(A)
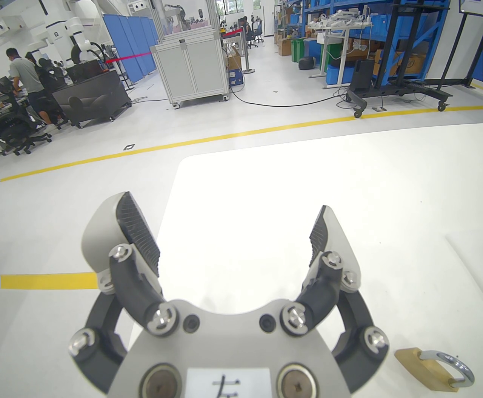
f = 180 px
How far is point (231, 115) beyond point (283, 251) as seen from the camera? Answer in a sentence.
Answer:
My estimate is 2.27 m.
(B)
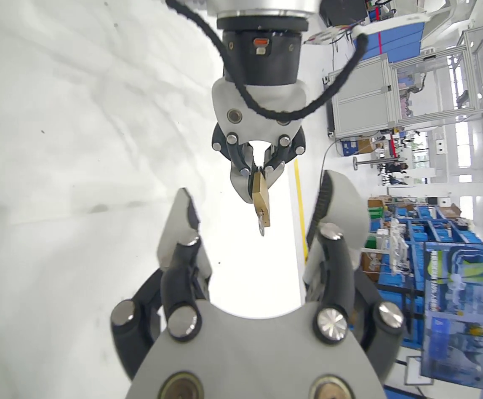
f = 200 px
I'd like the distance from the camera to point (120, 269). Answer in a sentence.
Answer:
Its depth is about 0.21 m.
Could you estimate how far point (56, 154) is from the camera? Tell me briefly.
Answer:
Roughly 0.18 m.
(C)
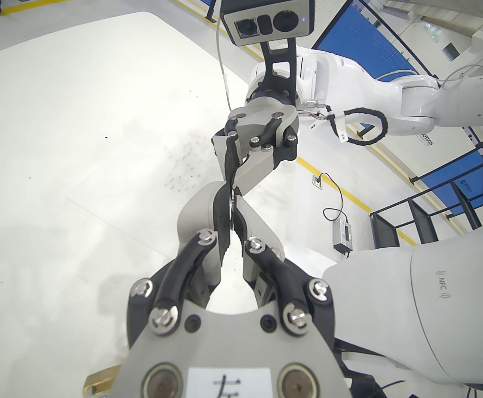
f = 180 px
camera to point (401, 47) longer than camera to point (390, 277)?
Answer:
Yes
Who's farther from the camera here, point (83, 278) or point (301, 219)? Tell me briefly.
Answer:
Point (301, 219), by depth.
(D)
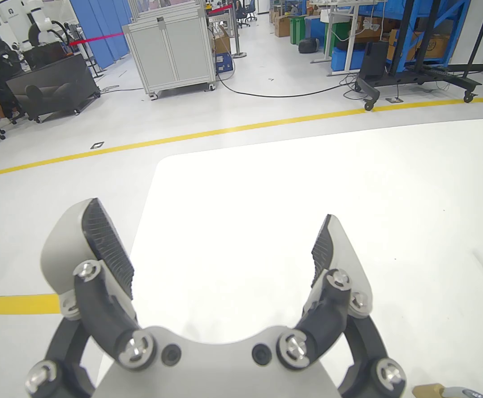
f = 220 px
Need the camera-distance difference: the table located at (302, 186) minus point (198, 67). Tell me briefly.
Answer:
Estimated -2.44 m.
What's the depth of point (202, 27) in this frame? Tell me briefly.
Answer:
Somewhere near 2.49 m.
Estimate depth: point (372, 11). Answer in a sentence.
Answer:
Point (372, 11) sits about 2.25 m away.
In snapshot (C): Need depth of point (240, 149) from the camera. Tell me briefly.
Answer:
0.19 m from the camera.
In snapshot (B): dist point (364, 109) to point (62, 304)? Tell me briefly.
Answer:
Best guess: 3.39 m.
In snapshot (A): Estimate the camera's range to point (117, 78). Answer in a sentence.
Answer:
That's 3.48 m.
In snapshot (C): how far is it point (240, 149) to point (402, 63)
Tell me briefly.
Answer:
approx 3.53 m
